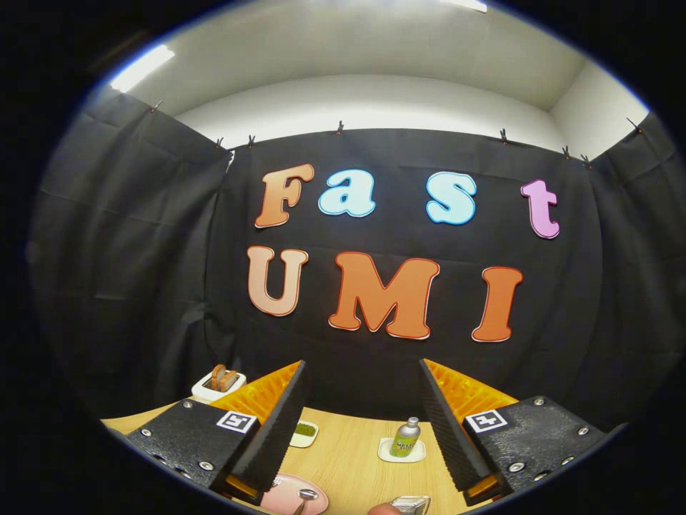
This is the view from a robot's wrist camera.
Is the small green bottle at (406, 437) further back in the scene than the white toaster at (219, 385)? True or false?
False.
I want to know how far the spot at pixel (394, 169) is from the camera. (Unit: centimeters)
87.6 cm.
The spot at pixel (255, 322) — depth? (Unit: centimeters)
90.7 cm.
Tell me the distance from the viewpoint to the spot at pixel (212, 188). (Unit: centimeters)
93.1 cm.
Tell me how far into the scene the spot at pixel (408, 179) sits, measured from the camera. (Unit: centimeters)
85.1 cm.
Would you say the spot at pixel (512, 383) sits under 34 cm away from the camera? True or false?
False.
